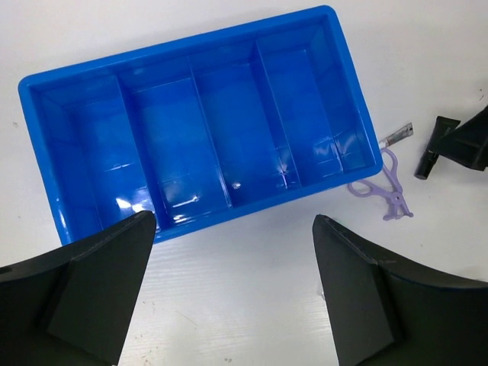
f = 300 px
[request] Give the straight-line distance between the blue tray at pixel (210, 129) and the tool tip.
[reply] Estimated at 26.3 cm.
